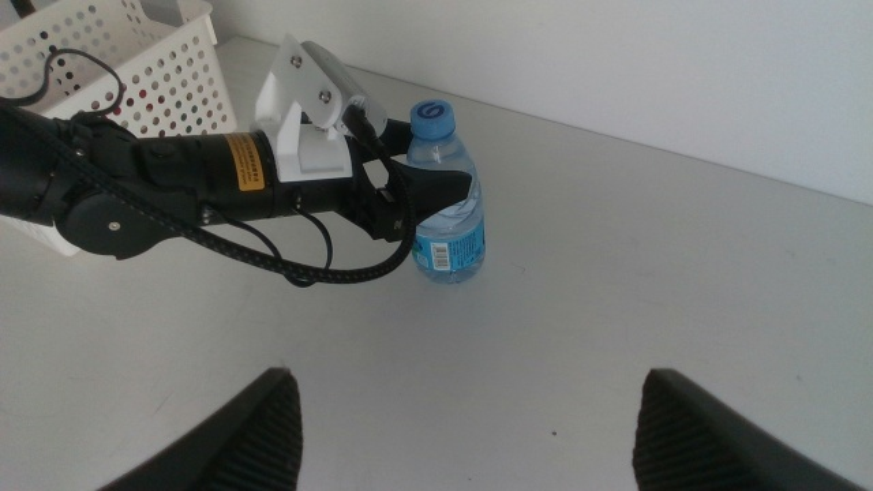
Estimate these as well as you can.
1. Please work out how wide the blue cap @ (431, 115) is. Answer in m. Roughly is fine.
0.03 meters, roughly.
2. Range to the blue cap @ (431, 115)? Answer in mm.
439 millimeters or so.
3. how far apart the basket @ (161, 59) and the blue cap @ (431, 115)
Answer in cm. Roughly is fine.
It comes to 31 centimeters.
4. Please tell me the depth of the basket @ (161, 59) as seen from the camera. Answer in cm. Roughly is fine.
Looks like 59 centimeters.
